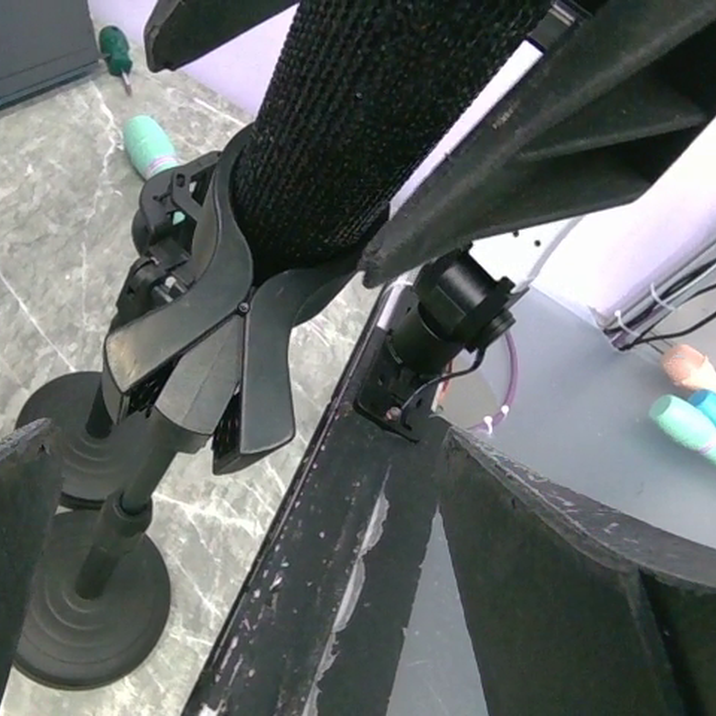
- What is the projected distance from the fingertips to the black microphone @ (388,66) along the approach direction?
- roughly 3 cm
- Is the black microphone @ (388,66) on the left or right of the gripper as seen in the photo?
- right
